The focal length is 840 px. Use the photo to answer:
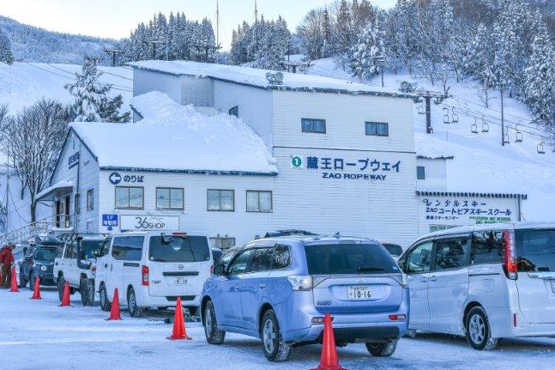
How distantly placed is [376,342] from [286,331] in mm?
1605

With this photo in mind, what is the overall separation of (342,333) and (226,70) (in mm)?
45715

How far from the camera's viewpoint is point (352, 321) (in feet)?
36.3

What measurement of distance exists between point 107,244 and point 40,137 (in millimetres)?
53035

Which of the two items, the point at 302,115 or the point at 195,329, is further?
the point at 302,115

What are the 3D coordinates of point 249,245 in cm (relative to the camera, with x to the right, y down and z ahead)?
(-43, 90, 1275)

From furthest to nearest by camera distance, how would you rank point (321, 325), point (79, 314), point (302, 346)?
1. point (79, 314)
2. point (302, 346)
3. point (321, 325)

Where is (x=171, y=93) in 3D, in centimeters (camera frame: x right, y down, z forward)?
(-703, -612, 5592)

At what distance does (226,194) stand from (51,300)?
16.7 meters

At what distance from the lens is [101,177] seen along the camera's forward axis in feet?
129

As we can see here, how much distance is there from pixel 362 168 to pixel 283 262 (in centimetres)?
3418

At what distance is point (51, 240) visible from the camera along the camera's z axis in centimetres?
3707

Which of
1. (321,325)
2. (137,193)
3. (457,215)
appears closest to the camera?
(321,325)

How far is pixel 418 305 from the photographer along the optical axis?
1410 centimetres

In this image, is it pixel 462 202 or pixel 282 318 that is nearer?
pixel 282 318

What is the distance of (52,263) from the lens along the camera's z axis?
103 feet

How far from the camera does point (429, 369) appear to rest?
10726mm

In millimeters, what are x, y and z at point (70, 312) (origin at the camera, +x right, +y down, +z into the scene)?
(-5037, 3118, 20464)

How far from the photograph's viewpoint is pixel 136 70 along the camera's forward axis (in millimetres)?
63793

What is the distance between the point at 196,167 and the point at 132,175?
311cm

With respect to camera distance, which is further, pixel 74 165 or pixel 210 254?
pixel 74 165

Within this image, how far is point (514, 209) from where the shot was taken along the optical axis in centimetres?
4933

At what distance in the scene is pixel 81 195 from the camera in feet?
143
